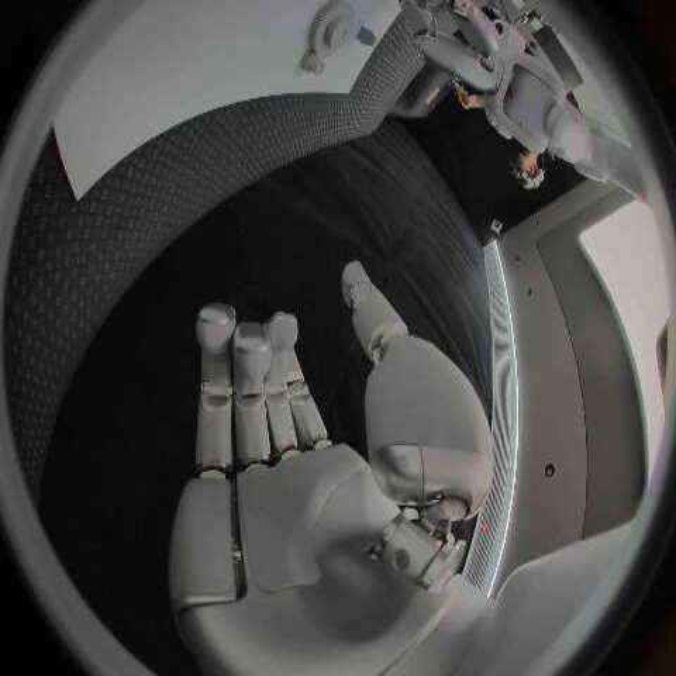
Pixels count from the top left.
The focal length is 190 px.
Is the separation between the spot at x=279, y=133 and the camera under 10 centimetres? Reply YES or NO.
NO
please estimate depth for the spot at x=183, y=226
17.6 centimetres, roughly.
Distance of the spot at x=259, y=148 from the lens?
Around 20.5 centimetres.
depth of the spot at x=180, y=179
I'd say 12.8 centimetres.
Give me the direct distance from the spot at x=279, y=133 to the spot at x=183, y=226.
That's roughly 17.2 centimetres.
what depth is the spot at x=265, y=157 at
23.1 centimetres from the camera.
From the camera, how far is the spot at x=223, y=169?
Somewhere near 17.5 centimetres.
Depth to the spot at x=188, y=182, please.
Roughly 13.9 centimetres from the viewpoint.
